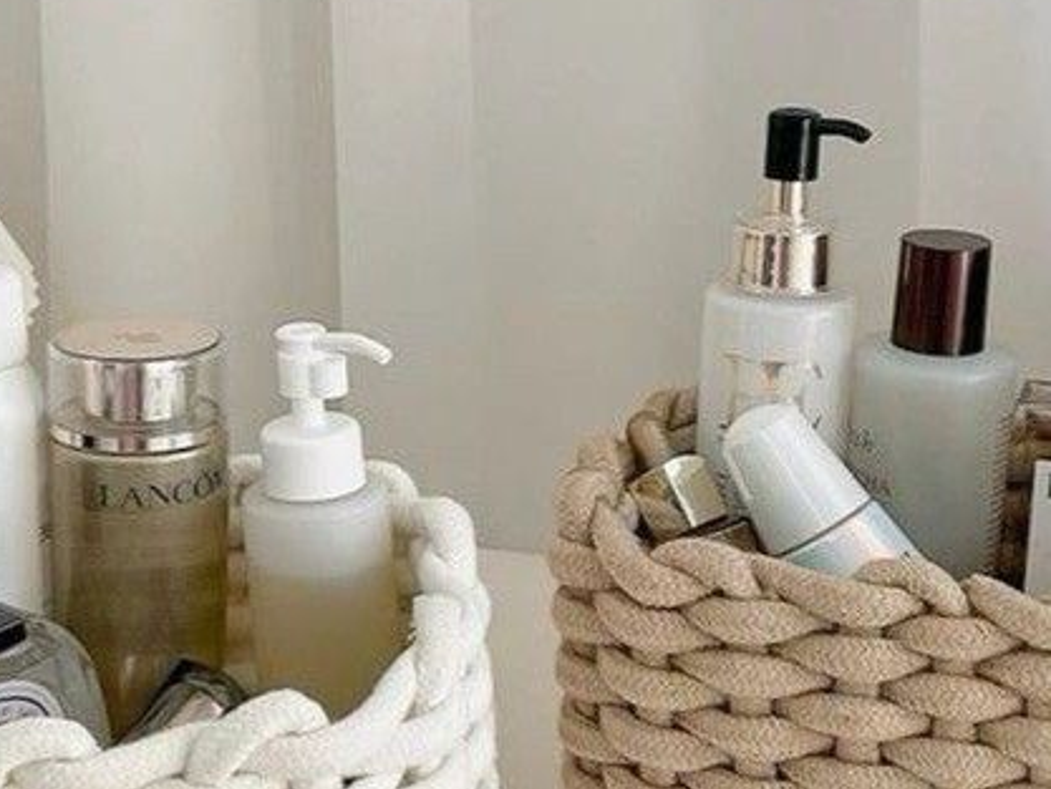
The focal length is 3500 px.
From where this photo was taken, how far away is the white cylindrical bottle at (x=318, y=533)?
about 101.5 cm

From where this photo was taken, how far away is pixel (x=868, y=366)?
about 107.3 cm

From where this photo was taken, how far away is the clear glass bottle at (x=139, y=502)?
about 103.3 cm

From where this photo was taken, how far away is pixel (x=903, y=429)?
about 107.2 cm

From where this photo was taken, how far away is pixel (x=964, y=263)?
about 105.0 cm

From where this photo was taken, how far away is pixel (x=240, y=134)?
about 135.7 cm

